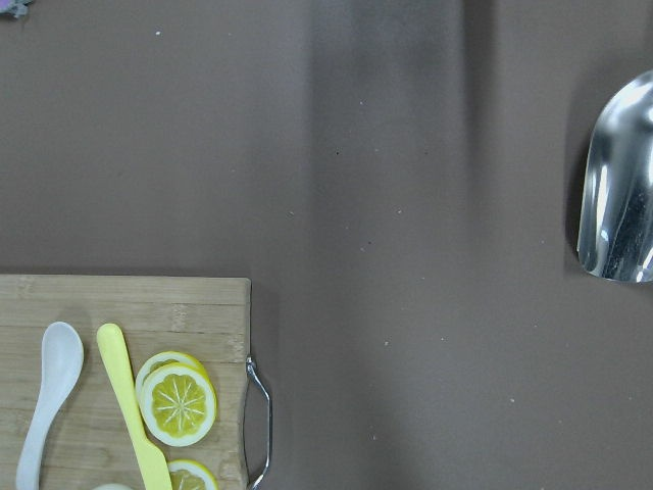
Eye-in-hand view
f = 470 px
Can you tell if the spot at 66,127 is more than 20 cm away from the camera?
Yep.

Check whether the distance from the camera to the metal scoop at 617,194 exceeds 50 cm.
Nope.

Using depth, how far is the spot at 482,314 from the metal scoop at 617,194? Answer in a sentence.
It's about 12.7 cm.

